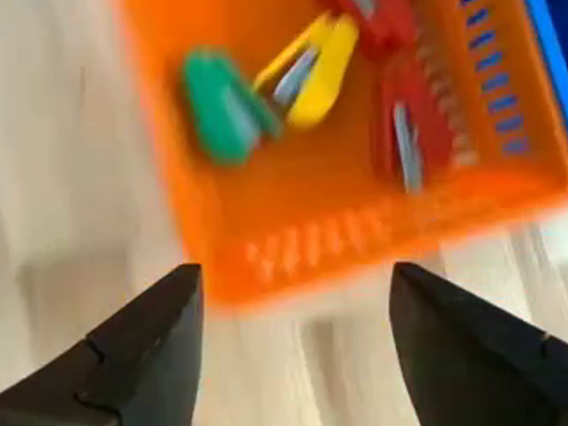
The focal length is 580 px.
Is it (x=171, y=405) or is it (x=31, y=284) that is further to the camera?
(x=31, y=284)

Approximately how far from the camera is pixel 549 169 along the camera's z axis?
17.3 cm

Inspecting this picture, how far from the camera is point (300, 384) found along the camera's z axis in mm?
207

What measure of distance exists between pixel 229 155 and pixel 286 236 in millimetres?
33

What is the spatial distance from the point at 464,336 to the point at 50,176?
0.520 ft

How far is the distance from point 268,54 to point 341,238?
0.256ft

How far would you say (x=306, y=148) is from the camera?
21.1 centimetres

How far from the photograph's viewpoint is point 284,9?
211 mm

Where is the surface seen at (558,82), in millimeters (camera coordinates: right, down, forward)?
(77, -37, 165)

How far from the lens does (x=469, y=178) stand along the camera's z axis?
20.0 centimetres

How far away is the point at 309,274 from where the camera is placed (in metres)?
0.154

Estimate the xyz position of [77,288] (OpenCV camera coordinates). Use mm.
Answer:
(-71, 26, 195)

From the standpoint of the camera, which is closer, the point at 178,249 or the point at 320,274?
the point at 320,274

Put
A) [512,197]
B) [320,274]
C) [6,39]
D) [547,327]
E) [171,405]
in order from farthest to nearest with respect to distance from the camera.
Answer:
1. [547,327]
2. [6,39]
3. [512,197]
4. [320,274]
5. [171,405]

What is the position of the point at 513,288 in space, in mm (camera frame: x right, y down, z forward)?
(86, 28, 224)

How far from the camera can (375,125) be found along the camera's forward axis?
206mm

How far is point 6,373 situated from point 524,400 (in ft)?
0.571

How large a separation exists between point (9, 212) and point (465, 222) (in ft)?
0.481

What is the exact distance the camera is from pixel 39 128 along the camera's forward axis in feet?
0.639

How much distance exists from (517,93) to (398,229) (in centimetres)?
5.5

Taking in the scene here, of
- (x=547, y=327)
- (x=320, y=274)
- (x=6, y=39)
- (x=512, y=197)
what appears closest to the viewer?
(x=320, y=274)

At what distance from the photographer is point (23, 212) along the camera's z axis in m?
0.192

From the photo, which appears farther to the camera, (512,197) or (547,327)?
(547,327)
